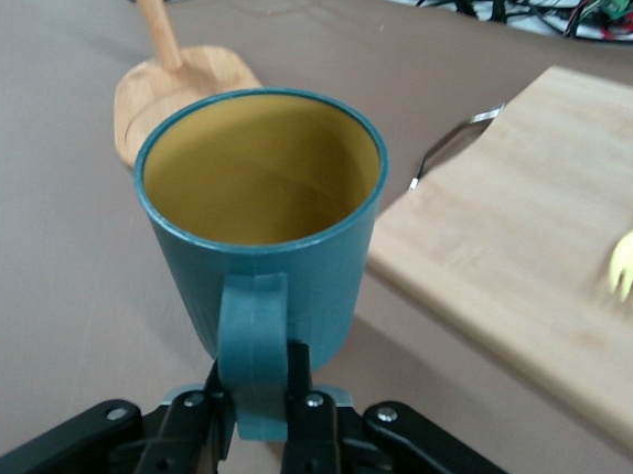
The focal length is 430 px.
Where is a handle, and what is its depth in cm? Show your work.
Location: (254, 302)
Edges: (217, 357), (287, 357)
Span in the image = 287 − 217 = 70 px
Physical span ≈ 1.7 cm
Distance = focal length × physical span / span in the image = 430 × 1.7 / 70 = 10.4 cm
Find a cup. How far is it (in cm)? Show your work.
Location: (260, 181)
Edges: (228, 92), (338, 350)
Span in the image = √((338 − 228)² + (350 − 92)²) = 280 px
Physical span ≈ 10.5 cm
Distance = focal length × physical span / span in the image = 430 × 10.5 / 280 = 16.1 cm
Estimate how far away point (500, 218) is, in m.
0.24
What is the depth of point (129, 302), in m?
0.26
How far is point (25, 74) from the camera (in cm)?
51.4
